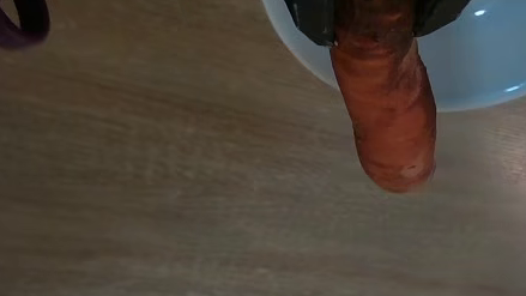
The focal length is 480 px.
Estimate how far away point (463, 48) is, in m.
0.227
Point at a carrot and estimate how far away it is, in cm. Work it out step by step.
Position in the image: (380, 70)
Opposite edges: (335, 44), (412, 34)
Size in pixels = √((412 − 335)² + (44 − 34)²) = 78 px
Physical size ≈ 1.7 cm
Depth = focal length × physical size / size in pixels = 480 × 1.7 / 78 = 10.5 cm
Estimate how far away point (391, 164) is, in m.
0.153
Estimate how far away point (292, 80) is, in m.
0.265
